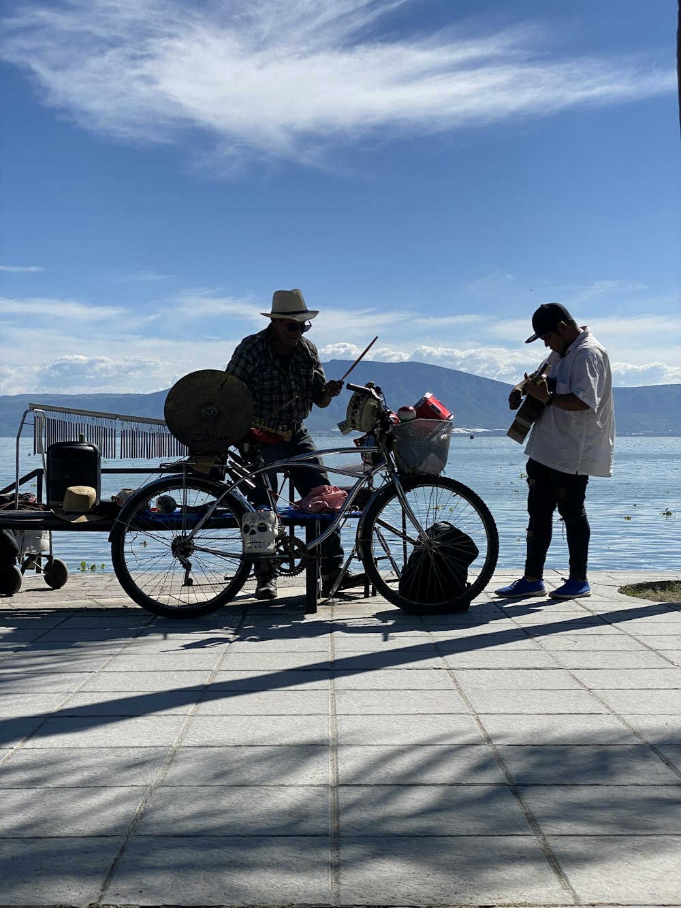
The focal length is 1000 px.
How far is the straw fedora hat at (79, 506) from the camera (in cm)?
630.5
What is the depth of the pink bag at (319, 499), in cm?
636.7
